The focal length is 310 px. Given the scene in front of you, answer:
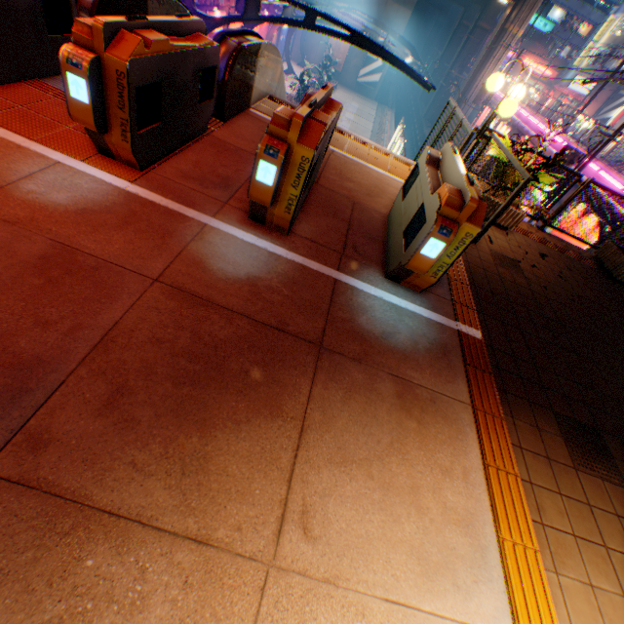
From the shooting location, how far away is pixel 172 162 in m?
3.81

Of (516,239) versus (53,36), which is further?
(516,239)

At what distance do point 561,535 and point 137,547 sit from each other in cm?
289

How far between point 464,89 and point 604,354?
38.0m

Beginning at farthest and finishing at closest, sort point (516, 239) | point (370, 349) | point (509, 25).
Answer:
point (509, 25) > point (516, 239) > point (370, 349)

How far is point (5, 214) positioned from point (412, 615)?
3954 mm

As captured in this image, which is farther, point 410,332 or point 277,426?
point 410,332

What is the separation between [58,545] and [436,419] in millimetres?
2530

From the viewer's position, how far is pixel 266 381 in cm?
233

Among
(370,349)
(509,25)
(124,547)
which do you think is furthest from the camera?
(509,25)

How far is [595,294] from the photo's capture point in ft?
19.2

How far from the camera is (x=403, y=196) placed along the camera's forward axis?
4.54 metres

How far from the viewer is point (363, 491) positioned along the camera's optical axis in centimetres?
205

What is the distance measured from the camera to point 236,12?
20.6 m

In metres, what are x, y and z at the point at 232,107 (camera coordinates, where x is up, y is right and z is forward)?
(3.33, -1.30, 5.09)

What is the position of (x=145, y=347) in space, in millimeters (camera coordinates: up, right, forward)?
(-248, -1160, 2178)

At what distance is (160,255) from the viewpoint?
2770 millimetres

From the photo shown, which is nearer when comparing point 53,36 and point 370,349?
point 370,349

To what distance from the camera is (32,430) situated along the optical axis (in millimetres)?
1665

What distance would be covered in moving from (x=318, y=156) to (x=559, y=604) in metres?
4.03

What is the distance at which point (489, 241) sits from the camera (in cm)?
577

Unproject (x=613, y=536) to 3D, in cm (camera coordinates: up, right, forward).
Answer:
(-180, 242, 250)

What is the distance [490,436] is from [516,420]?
0.47m
